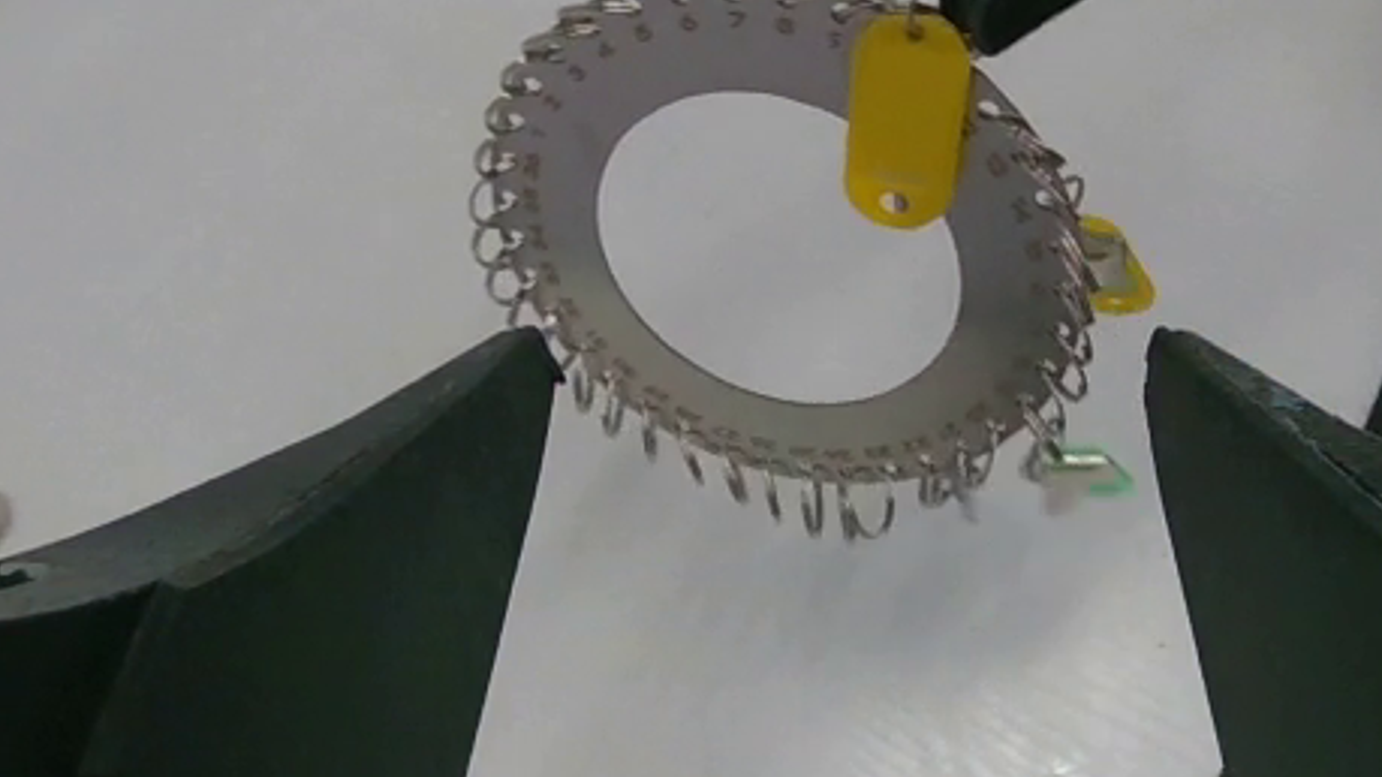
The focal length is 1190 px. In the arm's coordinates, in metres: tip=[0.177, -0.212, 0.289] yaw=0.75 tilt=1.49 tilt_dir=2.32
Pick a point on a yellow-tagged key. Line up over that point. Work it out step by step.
Yellow-tagged key: pixel (904, 118)
Where the gripper would land: (878, 770)
Error right in the picture: about 0.010 m
Error up in the picture: about 0.080 m
Picture right, in the arm's axes = (cos(yaw), sin(yaw)) = (cos(0.75), sin(0.75)) = (0.732, 0.682)
Picture up, in the arm's axes = (-sin(yaw), cos(yaw)) = (-0.682, 0.732)
Move = error right * picture right + error up * picture up = 0.010 * (0.732, 0.682) + 0.080 * (-0.682, 0.732) = (-0.047, 0.065) m
Goal = tip + move = (0.177, -0.212) + (-0.047, 0.065) = (0.130, -0.147) m
Distance to move = sqrt((-0.047)^2 + 0.065^2) = 0.080 m
Lined up before the move (within 0.02 m)? 0.080 >= 0.02, so no
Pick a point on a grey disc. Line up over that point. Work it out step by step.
Grey disc: pixel (555, 233)
Where the gripper would land: (878, 770)
Error right in the picture: about -0.077 m
Error up in the picture: about 0.096 m
Picture right, in the arm's axes = (cos(yaw), sin(yaw)) = (cos(0.75), sin(0.75)) = (0.732, 0.682)
Picture up, in the arm's axes = (-sin(yaw), cos(yaw)) = (-0.682, 0.732)
Move = error right * picture right + error up * picture up = -0.077 * (0.732, 0.682) + 0.096 * (-0.682, 0.732) = (-0.122, 0.018) m
Goal = tip + move = (0.177, -0.212) + (-0.122, 0.018) = (0.055, -0.194) m
Distance to move = sqrt((-0.122)^2 + 0.018^2) = 0.123 m
Lined up before the move (within 0.02 m)? 0.123 >= 0.02, so no
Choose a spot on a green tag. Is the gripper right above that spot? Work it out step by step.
Green tag: pixel (1082, 468)
Where the gripper would land: (878, 770)
Error right in the picture: about 0.076 m
Error up in the picture: about 0.102 m
Picture right, in the arm's axes = (cos(yaw), sin(yaw)) = (cos(0.75), sin(0.75)) = (0.732, 0.682)
Picture up, in the arm's axes = (-sin(yaw), cos(yaw)) = (-0.682, 0.732)
Move = error right * picture right + error up * picture up = 0.076 * (0.732, 0.682) + 0.102 * (-0.682, 0.732) = (-0.014, 0.126) m
Goal = tip + move = (0.177, -0.212) + (-0.014, 0.126) = (0.163, -0.086) m
Distance to move = sqrt((-0.014)^2 + 0.126^2) = 0.127 m
Lined up (within 0.02 m)? 0.127 >= 0.02, so no
